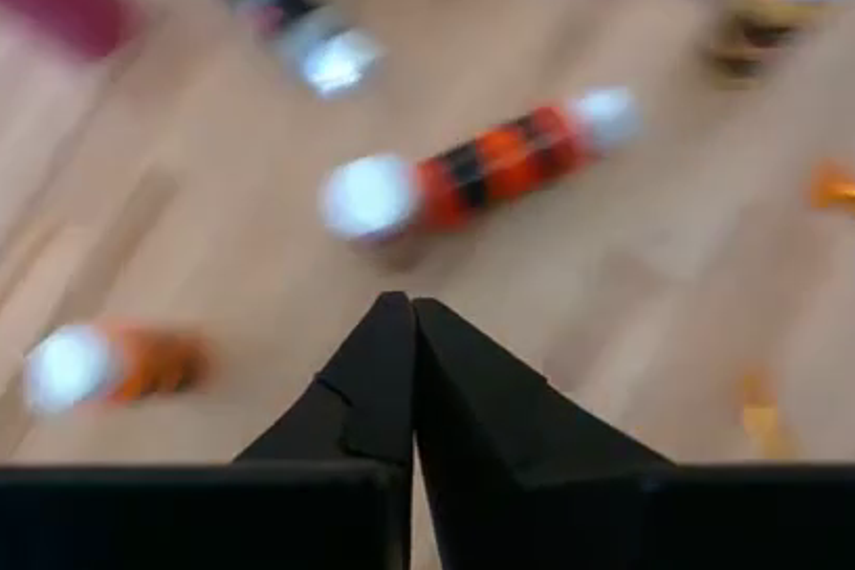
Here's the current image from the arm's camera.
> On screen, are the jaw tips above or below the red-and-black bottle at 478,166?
In the camera image, the jaw tips are below the red-and-black bottle at 478,166.
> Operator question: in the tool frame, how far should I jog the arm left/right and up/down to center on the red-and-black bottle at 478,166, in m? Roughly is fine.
Shift 0.05 metres to the right and 0.03 metres down.
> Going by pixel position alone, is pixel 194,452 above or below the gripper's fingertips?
Pixel 194,452 appears below the gripper's fingertips in the image.
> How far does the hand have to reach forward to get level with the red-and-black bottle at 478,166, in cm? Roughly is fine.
I'd say 19 centimetres.
